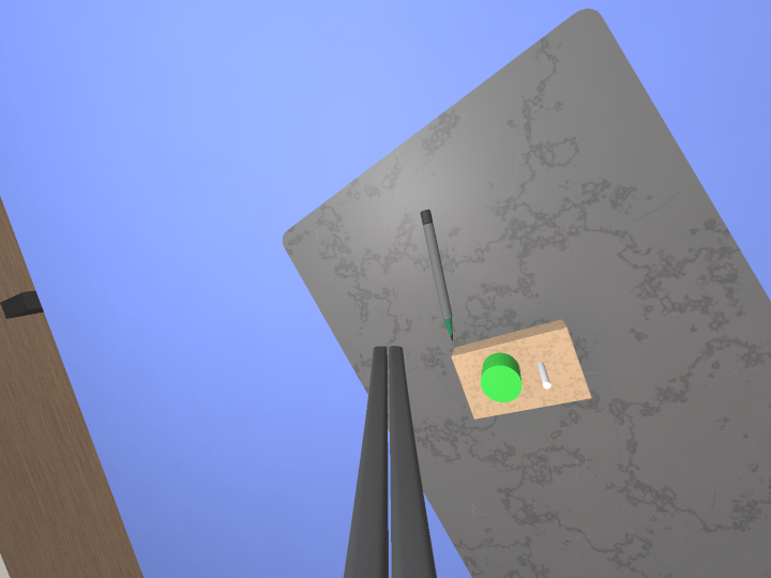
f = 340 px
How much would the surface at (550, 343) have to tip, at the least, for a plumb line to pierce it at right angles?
about 0°
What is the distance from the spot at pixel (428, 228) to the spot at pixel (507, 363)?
about 133 millimeters
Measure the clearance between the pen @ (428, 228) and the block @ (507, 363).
about 8 millimeters
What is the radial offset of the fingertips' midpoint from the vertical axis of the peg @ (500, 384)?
about 84 millimeters
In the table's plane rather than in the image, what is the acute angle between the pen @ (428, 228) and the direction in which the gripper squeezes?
about 77°
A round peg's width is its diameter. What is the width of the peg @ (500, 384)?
about 31 millimeters
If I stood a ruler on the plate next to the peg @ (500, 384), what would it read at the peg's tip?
about 29 millimeters
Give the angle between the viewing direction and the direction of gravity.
about 21°
